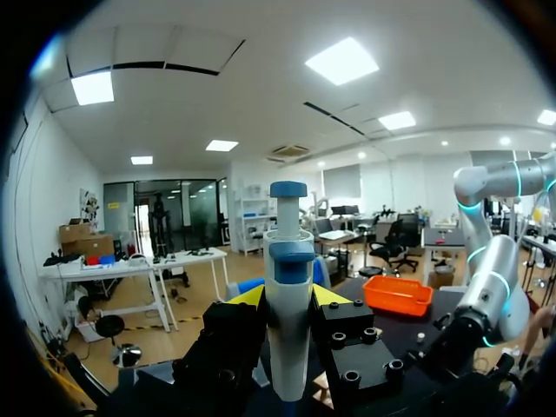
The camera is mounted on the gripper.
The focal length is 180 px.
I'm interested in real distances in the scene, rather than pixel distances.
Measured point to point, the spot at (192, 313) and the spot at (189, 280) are 125.7cm apart.
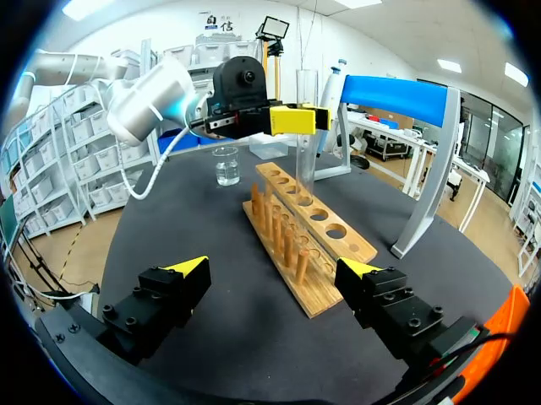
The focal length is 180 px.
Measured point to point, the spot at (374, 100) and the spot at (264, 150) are 38.5cm apart.
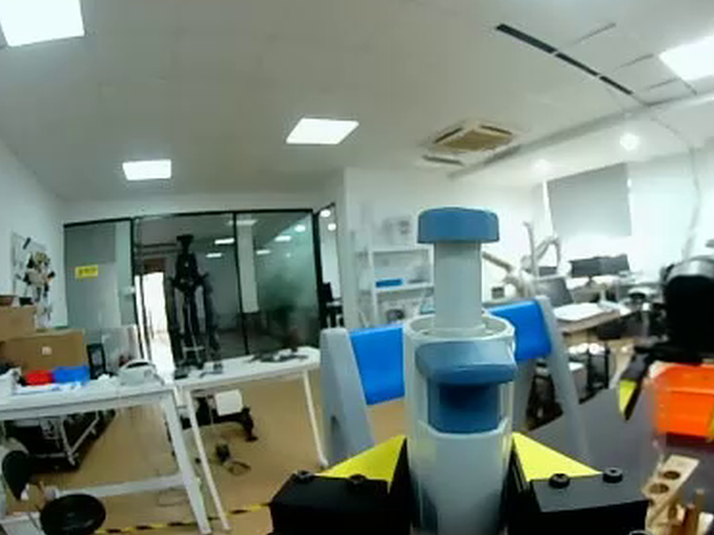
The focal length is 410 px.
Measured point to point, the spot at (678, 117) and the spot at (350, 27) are 345.7cm apart.
